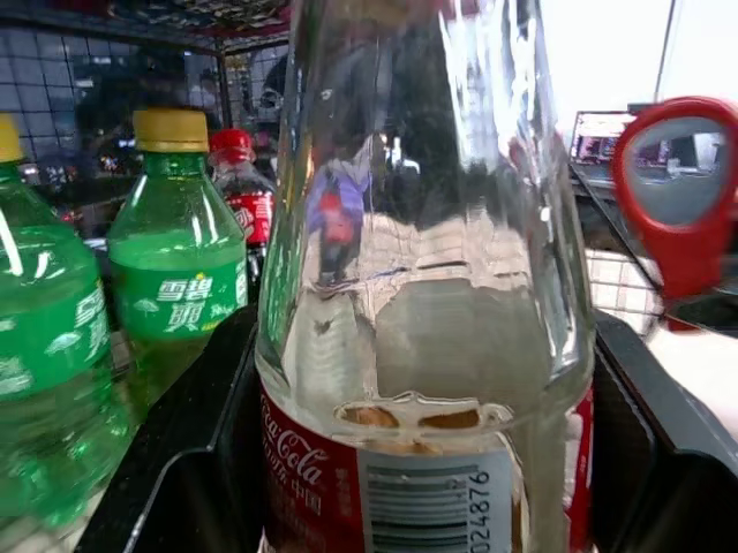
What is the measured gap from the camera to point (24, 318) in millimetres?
147

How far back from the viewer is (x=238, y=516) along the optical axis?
6.2 cm

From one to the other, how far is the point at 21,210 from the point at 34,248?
0.045ft

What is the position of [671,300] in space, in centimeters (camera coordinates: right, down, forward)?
(11.6, 0.9, 17.3)

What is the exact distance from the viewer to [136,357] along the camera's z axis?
20.5 centimetres

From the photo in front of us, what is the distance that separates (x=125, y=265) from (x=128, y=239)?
1.1 cm

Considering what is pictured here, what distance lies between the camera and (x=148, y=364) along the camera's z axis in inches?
8.05

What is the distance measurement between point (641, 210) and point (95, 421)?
22.5cm

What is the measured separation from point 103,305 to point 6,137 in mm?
68

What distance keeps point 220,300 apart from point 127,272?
40 millimetres

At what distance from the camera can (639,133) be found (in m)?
0.16

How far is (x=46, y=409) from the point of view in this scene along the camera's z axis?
0.16 metres

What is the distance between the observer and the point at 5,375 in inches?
5.84

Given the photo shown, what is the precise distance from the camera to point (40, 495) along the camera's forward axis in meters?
0.17

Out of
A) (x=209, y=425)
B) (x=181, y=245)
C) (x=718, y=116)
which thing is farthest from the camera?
(x=181, y=245)

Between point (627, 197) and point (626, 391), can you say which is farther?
point (627, 197)

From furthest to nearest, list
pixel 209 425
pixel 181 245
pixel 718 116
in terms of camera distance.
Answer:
1. pixel 181 245
2. pixel 718 116
3. pixel 209 425

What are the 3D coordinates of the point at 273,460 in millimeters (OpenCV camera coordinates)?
(-13, 25, 62)

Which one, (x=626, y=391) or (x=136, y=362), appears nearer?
(x=626, y=391)

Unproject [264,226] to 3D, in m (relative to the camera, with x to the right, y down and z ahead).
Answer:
(-0.064, -0.031, 0.277)

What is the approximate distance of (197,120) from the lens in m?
0.20

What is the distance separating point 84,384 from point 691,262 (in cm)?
23.2

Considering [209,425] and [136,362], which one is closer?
[209,425]
